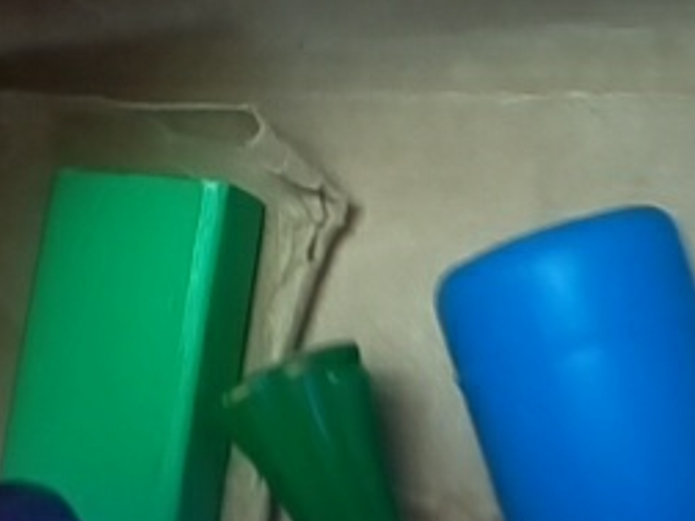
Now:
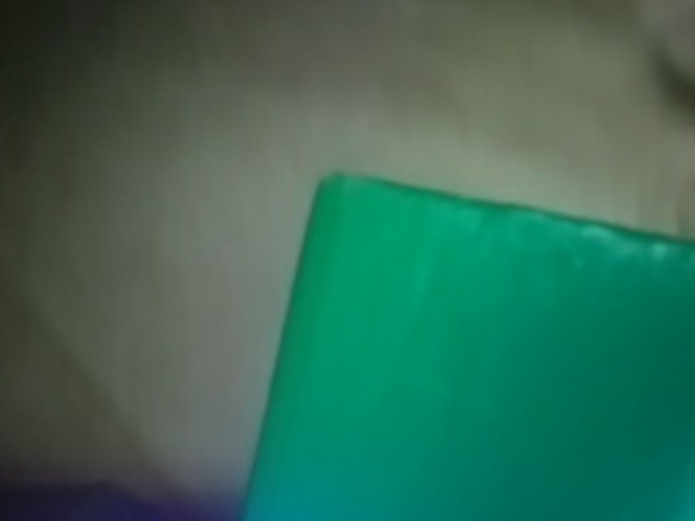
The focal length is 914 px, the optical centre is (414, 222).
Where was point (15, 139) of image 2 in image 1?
out of view
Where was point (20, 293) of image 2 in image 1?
out of view
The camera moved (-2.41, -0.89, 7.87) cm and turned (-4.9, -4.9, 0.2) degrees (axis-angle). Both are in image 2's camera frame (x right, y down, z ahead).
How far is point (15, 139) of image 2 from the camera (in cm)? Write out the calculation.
In image 1: out of view, so can't triangulate
Depth ~ 7.7 cm
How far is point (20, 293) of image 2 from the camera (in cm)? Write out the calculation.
In image 1: out of view, so can't triangulate
Depth ~ 7.6 cm
